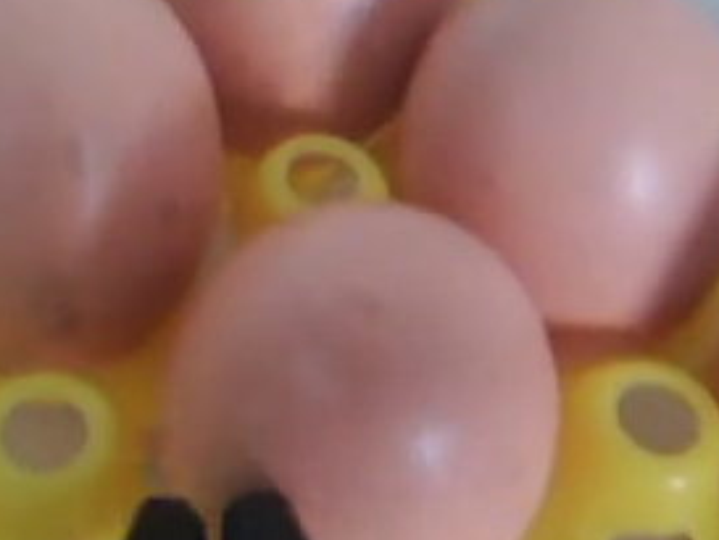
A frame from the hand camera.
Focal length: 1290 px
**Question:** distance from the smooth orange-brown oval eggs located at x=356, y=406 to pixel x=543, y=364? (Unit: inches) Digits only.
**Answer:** 0.9

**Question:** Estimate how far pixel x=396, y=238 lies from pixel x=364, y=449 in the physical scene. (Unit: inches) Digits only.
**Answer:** 1.0

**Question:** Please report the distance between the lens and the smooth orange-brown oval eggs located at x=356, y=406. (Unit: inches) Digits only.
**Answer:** 5.0

